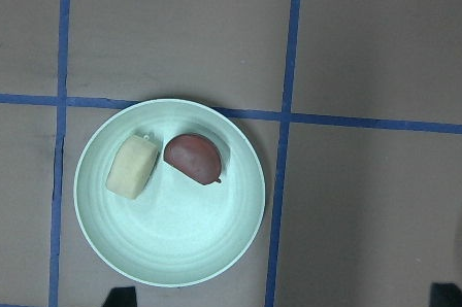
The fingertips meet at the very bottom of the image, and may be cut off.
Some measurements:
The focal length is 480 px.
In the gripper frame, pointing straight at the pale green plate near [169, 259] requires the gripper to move down.
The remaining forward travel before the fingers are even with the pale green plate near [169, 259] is 354 mm.
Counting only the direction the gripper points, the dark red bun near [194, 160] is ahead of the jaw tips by 319 mm.
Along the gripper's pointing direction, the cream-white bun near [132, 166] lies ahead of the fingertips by 320 mm.
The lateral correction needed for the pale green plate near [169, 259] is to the left.
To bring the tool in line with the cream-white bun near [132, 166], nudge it left.
